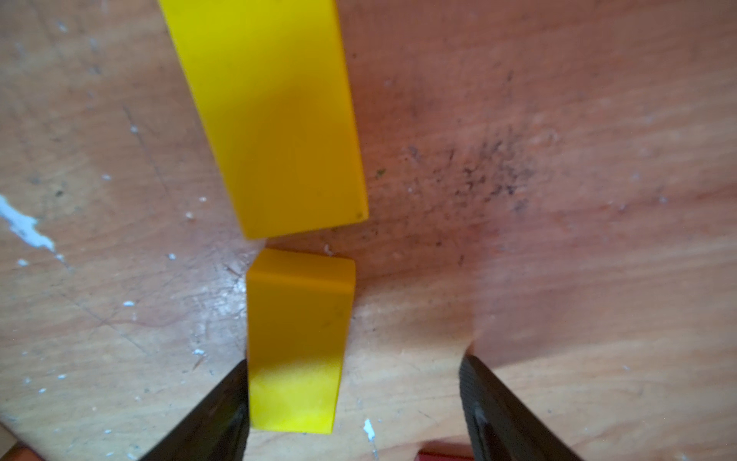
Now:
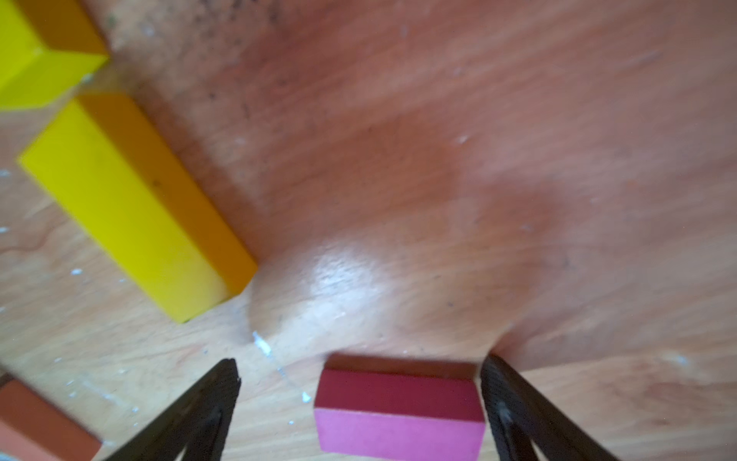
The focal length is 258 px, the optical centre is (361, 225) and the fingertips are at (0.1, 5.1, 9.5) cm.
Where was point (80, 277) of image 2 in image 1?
[199, 357]
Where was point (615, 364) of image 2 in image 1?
[642, 458]
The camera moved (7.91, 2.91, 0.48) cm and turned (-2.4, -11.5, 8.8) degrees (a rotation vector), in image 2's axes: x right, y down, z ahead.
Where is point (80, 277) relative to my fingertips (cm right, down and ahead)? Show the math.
In image 1: (199, 357)
Lens distortion: small
With the camera's turn undone = (199, 357) rotated by (2.4, 11.5, -8.8) degrees = (284, 350)
Parallax in x = 284 - 80 = 204 px
Pixels from centre = 284 - 361 = -77 px
Depth = (focal length * move right - pixels from centre * move ahead) / parallax = (258 * 7.91 - (-77) * 0.48) / 204 = (2040.78 - (-36.96)) / 204 = 2077.74 / 204 = 10.2 cm
Right of the camera ≈ -11.1 cm
Down from the camera ≈ 1.9 cm
From the fingertips = (right, down, depth) - fingertips = (-11.1, 1.9, 10.2) - (0.1, 5.1, 9.5) = (-11.2, -3.2, 0.7) cm
Between the fingers? no
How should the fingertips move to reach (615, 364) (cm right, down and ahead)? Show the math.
In image 1: (642, 458)
Lens distortion: small
With the camera's turn undone = (642, 458) rotated by (2.4, 11.5, -8.8) degrees = (819, 447)
Parallax in x = 819 - 615 = 204 px
Pixels from centre = 819 - 361 = 458 px
Depth = (focal length * move right - pixels from centre * move ahead) / parallax = (258 * 7.91 - 458 * 0.48) / 204 = (2040.78 - 219.84) / 204 = 1820.94 / 204 = 8.9 cm
Right of the camera ≈ 8.8 cm
Down from the camera ≈ 4.5 cm
From the fingertips = (right, down, depth) - fingertips = (8.8, 4.5, 8.9) - (0.1, 5.1, 9.5) = (8.7, -0.6, -0.6) cm
Between the fingers? no
